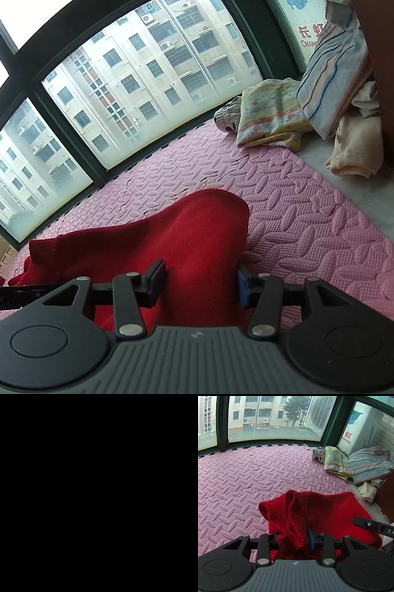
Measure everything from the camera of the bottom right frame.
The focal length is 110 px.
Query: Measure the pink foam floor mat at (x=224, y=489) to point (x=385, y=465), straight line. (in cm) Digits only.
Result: 58.3
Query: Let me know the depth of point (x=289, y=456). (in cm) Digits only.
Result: 46.0
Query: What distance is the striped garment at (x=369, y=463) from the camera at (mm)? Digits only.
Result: 387
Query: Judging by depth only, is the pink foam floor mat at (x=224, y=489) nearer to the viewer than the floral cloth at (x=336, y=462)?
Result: yep
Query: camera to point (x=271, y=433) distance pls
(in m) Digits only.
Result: 0.521
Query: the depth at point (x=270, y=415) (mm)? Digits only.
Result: 442
